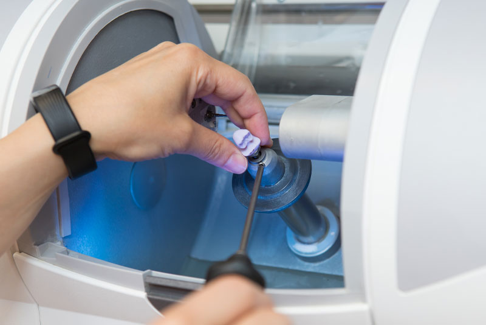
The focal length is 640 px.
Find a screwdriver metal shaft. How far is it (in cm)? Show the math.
Location: (251, 210)
Endpoints: (242, 253), (261, 164)
Apparent span = √((261 − 242)² + (253 − 164)²) = 91 px
Real span ≈ 6.7 cm
Depth = focal length × real span / apparent span = 640 × 6.7 / 91 = 47.1 cm
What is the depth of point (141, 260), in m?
0.630
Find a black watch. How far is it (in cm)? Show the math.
Location: (65, 131)
Endpoints: (44, 89), (86, 172)
Apparent span = √((86 − 44)² + (172 − 89)²) = 93 px
Real span ≈ 6.8 cm
Depth = focal length × real span / apparent span = 640 × 6.8 / 93 = 46.8 cm
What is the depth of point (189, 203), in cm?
72.1
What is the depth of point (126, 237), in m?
0.609
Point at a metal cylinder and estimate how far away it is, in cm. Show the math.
Location: (316, 128)
Endpoints: (281, 149), (350, 106)
Apparent span = √((350 − 281)² + (149 − 106)²) = 81 px
Real span ≈ 6.2 cm
Depth = focal length × real span / apparent span = 640 × 6.2 / 81 = 49.0 cm
